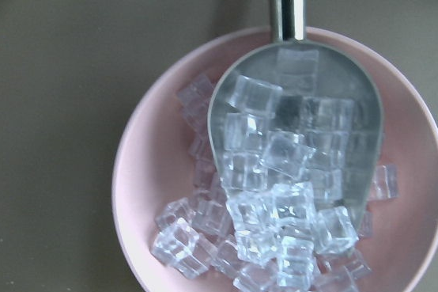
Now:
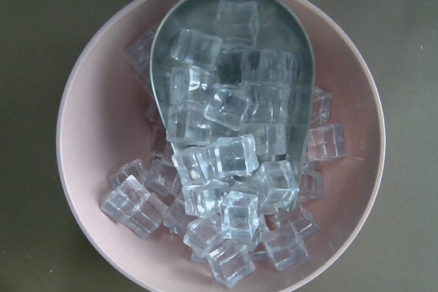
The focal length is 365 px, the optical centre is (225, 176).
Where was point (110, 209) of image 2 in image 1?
[160, 252]
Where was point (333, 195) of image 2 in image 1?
[383, 236]
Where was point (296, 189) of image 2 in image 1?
[355, 238]
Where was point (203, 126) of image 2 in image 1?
[258, 171]
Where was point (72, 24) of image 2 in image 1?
[112, 57]
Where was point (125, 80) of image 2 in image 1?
[173, 120]
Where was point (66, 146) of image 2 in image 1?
[121, 194]
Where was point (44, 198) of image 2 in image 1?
[84, 231]
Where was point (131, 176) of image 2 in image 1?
[181, 219]
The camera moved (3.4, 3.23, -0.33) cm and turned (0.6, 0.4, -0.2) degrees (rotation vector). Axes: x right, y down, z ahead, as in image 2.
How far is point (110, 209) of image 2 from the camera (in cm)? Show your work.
Same point in image 1: (160, 252)
Lens distortion: small
With the camera's turn undone = (160, 252) rotated by (-0.6, -0.4, 0.2) degrees = (157, 256)
Shift in x = 157 - 110 = 47 px
Pixels from centre = 157 - 225 = -68 px
Depth = (focal length × move right - pixels from centre × move ahead) / shift = (365 × 3.4 - (-68) × (-0.33)) / 47 = (1241 - 22.44) / 47 = 1218.56 / 47 = 25.9 cm
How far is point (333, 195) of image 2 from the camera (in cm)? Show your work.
Same point in image 1: (383, 236)
Lens distortion: small
With the camera's turn undone = (383, 236) rotated by (-0.6, -0.4, 0.2) degrees = (380, 240)
Shift in x = 380 - 333 = 47 px
Pixels from centre = 380 - 225 = 155 px
Depth = (focal length × move right - pixels from centre × move ahead) / shift = (365 × 3.4 - 155 × (-0.33)) / 47 = (1241 - (-51.15)) / 47 = 1292.15 / 47 = 27.5 cm
